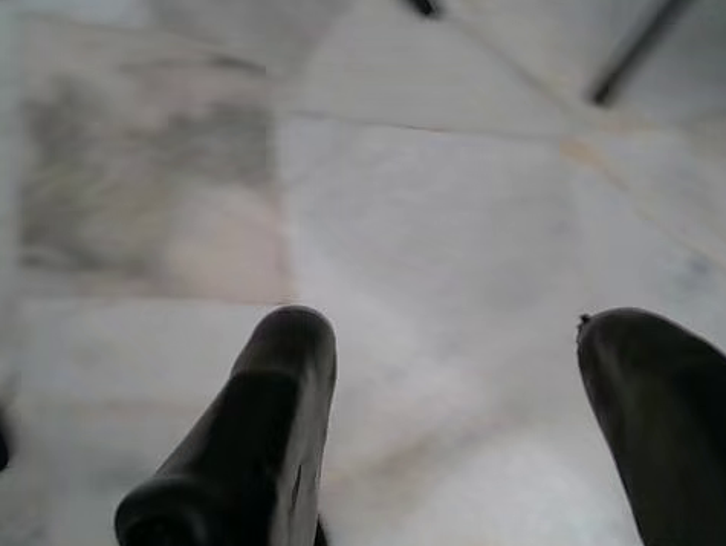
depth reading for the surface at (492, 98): 31.0 in.
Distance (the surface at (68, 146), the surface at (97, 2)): 8.0 in.
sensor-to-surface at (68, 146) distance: 30.8 in.
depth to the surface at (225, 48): 31.6 in.
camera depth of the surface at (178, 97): 30.9 in.
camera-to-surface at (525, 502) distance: 24.4 in.
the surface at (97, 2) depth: 32.6 in.
